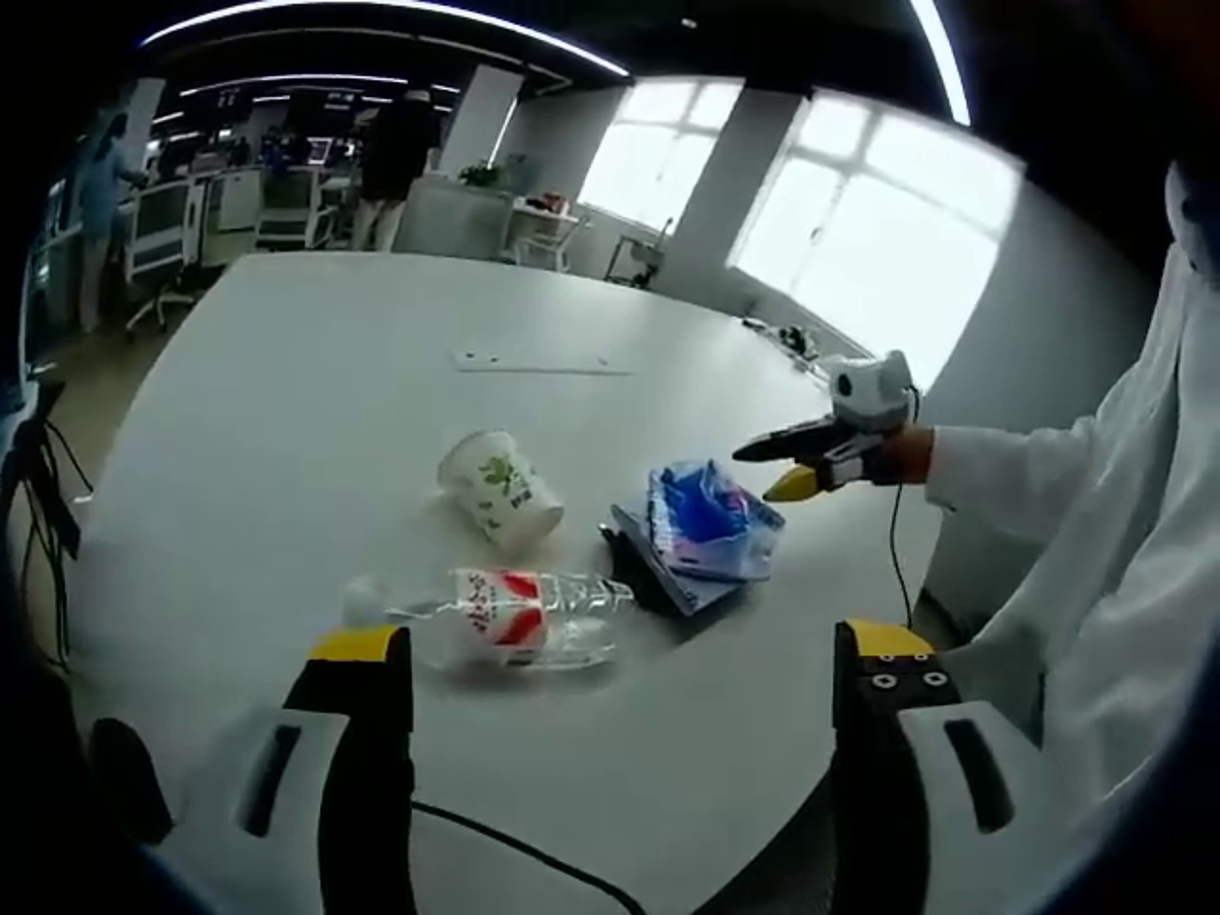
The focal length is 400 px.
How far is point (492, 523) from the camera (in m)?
0.270
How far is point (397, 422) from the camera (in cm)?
35.4
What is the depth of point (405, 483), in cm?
30.2
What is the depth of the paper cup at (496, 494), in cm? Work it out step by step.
Physical size: about 6.1 cm
Edge pixels: (469, 520), (529, 464)
Size in the image = sqrt((529 - 469)^2 + (520 - 464)^2) = 82 px
Depth = focal length * physical size / size in the image = 400 * 6.1 / 82 = 29.8 cm
